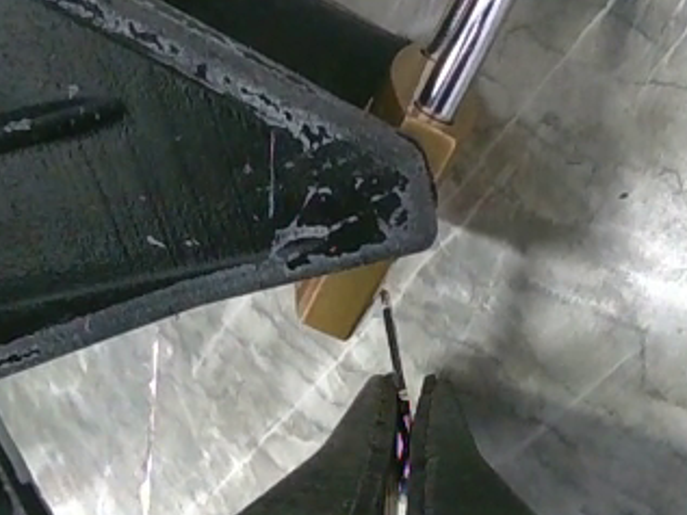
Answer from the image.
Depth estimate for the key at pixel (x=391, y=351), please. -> 16.0 centimetres
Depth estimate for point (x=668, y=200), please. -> 10.4 centimetres
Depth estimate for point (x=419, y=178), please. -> 9.5 centimetres
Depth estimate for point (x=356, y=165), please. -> 9.4 centimetres
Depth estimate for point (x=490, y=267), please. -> 13.3 centimetres
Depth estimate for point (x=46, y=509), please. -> 44.7 centimetres
